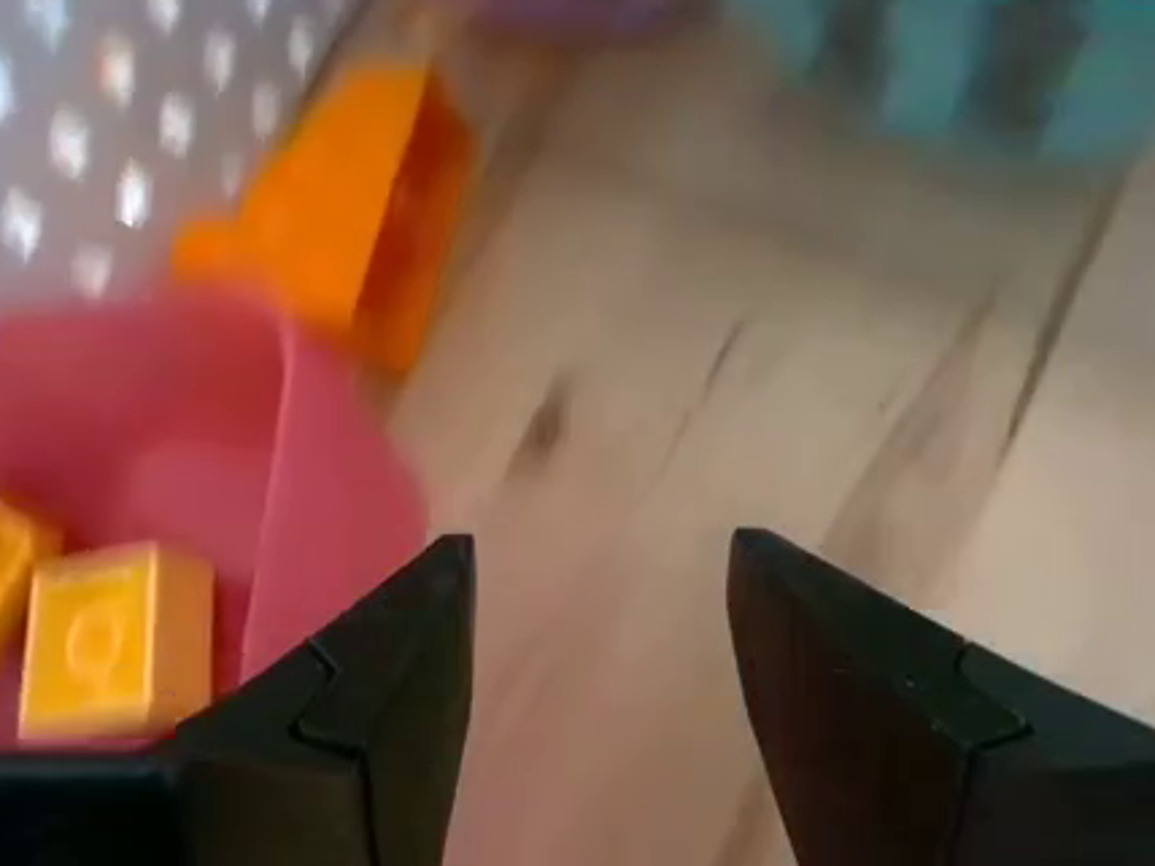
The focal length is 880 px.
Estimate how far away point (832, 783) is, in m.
0.08
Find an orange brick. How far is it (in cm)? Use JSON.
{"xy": [122, 602], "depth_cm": 17.5}
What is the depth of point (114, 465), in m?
0.20
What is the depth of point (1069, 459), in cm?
15.7
